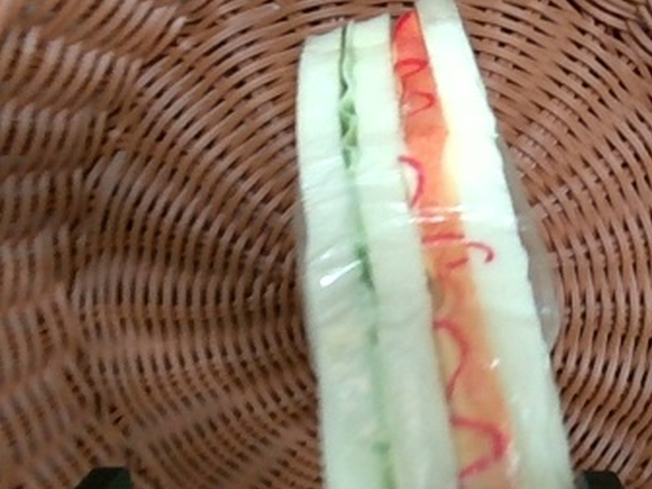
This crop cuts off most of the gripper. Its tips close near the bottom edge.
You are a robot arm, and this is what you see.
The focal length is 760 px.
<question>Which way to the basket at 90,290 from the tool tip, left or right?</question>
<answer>Left</answer>
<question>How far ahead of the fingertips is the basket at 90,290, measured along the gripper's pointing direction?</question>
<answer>3.7 inches</answer>
